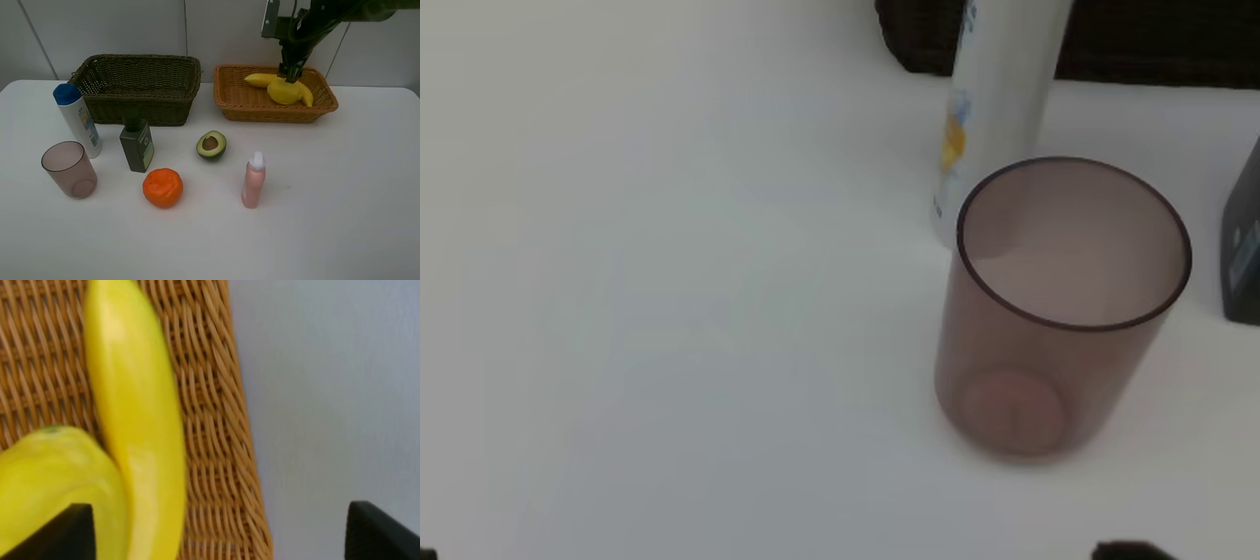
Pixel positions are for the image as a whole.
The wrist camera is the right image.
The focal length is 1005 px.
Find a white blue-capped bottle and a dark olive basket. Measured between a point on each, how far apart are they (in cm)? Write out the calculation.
White blue-capped bottle: at (1011, 61), depth ≈ 37.9 cm
Dark olive basket: at (1128, 11), depth ≈ 46.1 cm
Offset in the image plane ≈ 8.7 cm
Depth offset = 46.1 - 37.9 = 8.2 cm
Total distance = sqrt(offset in the image plane^2 + depth offset^2) = sqrt(8.7^2 + 8.2^2) = 12.0 cm
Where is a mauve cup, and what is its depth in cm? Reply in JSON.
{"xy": [1061, 308], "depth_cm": 37.7}
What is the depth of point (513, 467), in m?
0.390
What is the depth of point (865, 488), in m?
0.376
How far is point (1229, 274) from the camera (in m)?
0.411
